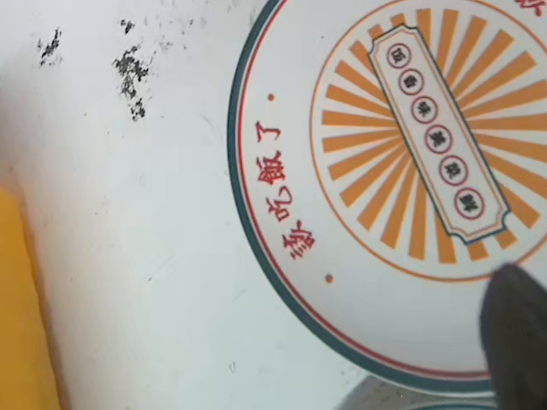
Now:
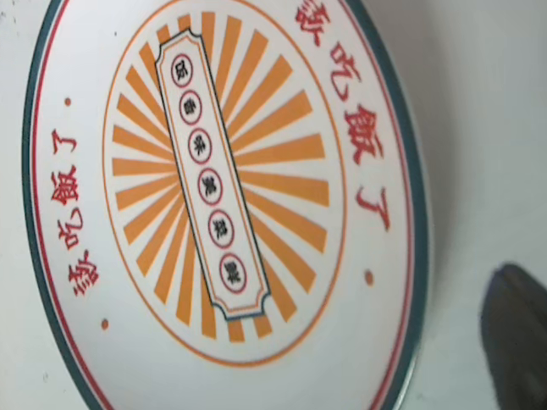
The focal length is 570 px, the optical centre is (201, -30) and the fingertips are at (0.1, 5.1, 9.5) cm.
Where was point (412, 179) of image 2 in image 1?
out of view
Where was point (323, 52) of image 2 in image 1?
[545, 19]
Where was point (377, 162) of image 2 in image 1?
out of view
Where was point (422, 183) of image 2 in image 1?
out of view
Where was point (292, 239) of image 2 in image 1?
[528, 163]
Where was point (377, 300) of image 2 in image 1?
out of view
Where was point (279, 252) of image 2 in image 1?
[516, 176]
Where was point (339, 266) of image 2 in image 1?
out of view
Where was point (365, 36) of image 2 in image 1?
out of view
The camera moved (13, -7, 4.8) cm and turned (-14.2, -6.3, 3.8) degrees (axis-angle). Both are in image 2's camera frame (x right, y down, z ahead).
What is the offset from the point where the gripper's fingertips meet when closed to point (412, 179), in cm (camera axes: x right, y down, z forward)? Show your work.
Match in image 1: out of view, so can't triangulate
Depth by eye ≈ 13.6 cm
Right of the camera ≈ 5.0 cm
Down from the camera ≈ 4.7 cm
From the fingertips = (right, down, depth) − fingertips = (5.0, 4.7, 13.6) − (0.1, 5.1, 9.5) = (4.9, -0.4, 4.1) cm
Between the fingers? no
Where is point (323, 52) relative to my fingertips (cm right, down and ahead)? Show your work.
Match in image 1: (545, 19)
Lens distortion: small
With the camera's turn undone = (545, 19) rotated by (14.2, 6.3, -3.8) degrees = (641, -153)
Disparity in x = 641 − 323 = 318 px
Pixels from centre = 641 − 201 = 440 px
Depth = (focal length × move right − pixels from centre × move ahead) / disparity = (570 × 13 − 440 × 4.8) / 318 = (7410 − 2112) / 318 = 5298 / 318 = 16.7 cm
Right of the camera = (x − centre x) × depth / focal length = (323 − 201) × 16.7 / 570 = 3.6 cm
Down from the camera = (y − centre y) × depth / focal length = (52 − (-30)) × 16.7 / 570 = 2.4 cm
From the fingertips = (right, down, depth) − fingertips = (3.6, 2.4, 16.7) − (0.1, 5.1, 9.5) = (3.5, -2.7, 7.2) cm
Between the fingers? no
